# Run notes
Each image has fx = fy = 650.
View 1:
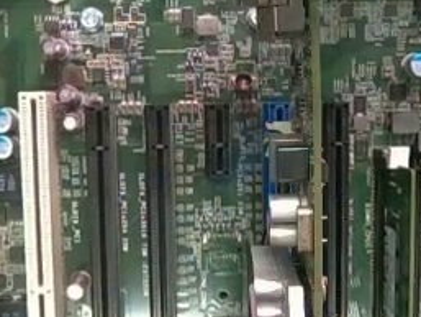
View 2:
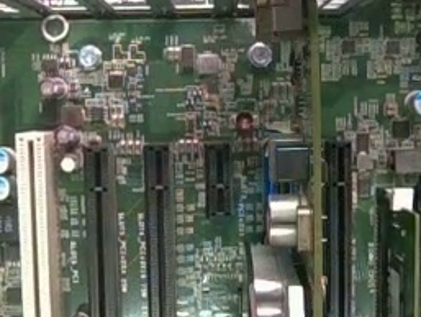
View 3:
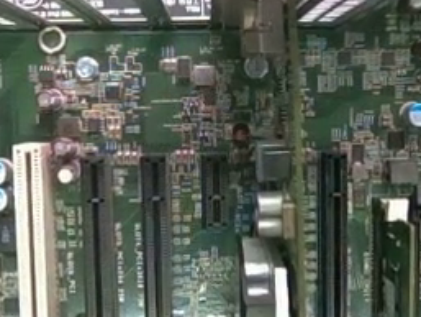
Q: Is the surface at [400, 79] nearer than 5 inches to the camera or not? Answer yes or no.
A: no
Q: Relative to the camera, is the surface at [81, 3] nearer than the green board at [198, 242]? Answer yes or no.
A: yes
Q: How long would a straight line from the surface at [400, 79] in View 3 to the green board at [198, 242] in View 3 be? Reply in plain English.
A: Measured point to point, the surface at [400, 79] in View 3 and the green board at [198, 242] in View 3 are 3.6 inches apart.
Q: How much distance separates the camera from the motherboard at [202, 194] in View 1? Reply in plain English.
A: Relative to the camera, the motherboard at [202, 194] in View 1 sits at a depth of 9.1 inches.
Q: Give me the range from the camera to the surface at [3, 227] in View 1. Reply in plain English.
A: The camera is separated from the surface at [3, 227] in View 1 by 9.1 inches.
